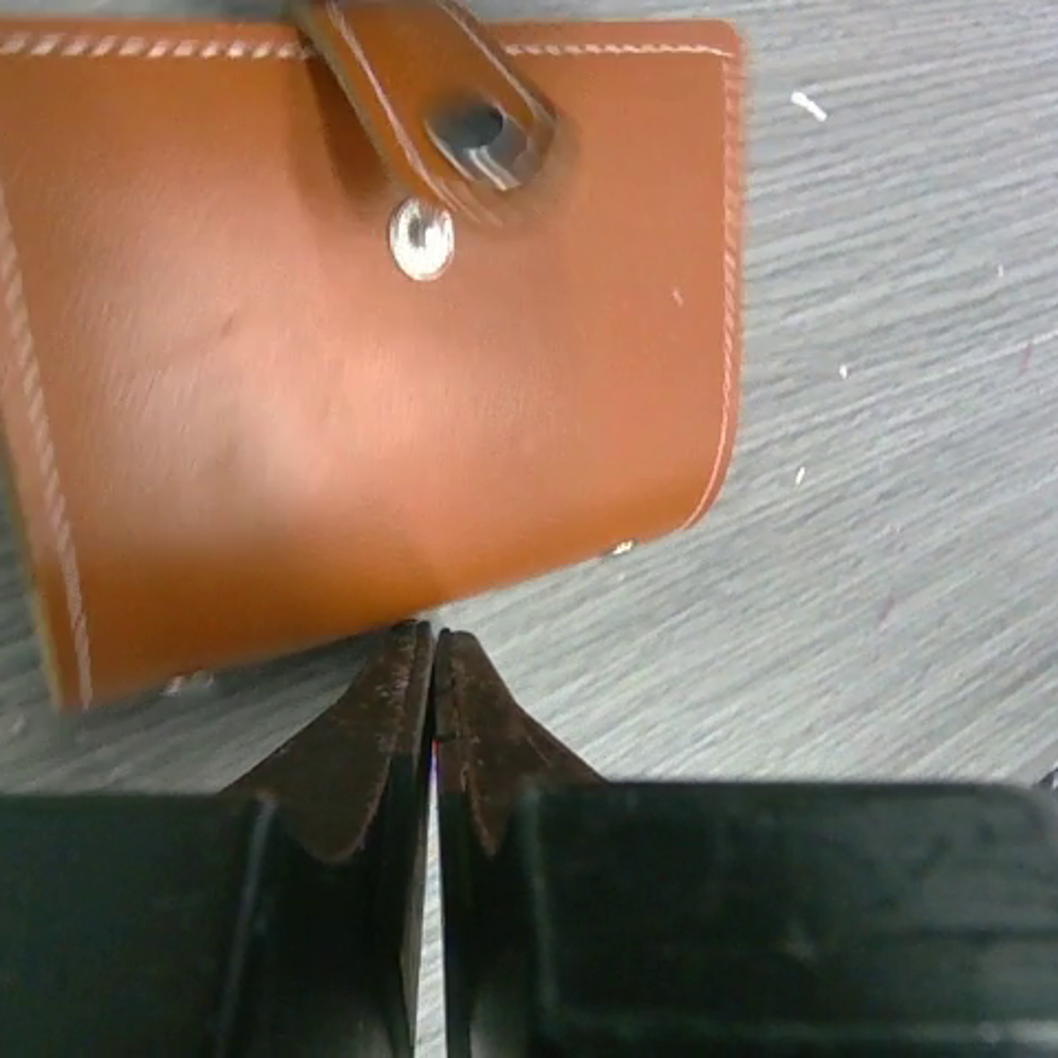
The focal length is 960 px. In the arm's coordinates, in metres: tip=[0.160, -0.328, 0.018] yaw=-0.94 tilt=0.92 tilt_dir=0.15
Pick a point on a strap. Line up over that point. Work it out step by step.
Strap: pixel (455, 115)
Going straight down, the gripper lands at: (416, 644)
Error right in the picture ~ -0.015 m (measured parallel to the ground, though from here the point appears right of the landing spot)
Error up in the picture ~ 0.069 m
Picture right, in the arm's axes = (cos(yaw), sin(yaw)) = (cos(-0.94), sin(-0.94)) = (0.590, -0.808)
Picture up, in the arm's axes = (-sin(yaw), cos(yaw)) = (0.808, 0.590)
Move = error right * picture right + error up * picture up = -0.015 * (0.590, -0.808) + 0.069 * (0.808, 0.590) = (0.047, 0.053) m
Goal = tip + move = (0.160, -0.328) + (0.047, 0.053) = (0.207, -0.275) m
Distance to move = sqrt(0.047**2 + 0.053**2) = 0.071 m
Lined up to begin with (within 0.02 m)? 0.071 >= 0.02, so no
